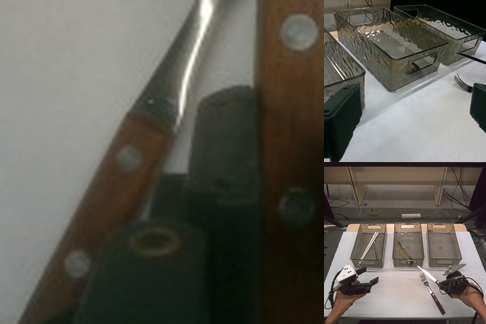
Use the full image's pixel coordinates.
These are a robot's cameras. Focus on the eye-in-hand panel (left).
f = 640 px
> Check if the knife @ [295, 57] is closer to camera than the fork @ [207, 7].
Yes.
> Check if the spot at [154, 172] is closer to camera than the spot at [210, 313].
No.
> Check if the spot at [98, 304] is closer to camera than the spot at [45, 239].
Yes.
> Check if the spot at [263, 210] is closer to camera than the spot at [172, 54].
Yes.
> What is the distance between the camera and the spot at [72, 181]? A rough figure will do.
About 17 centimeters.
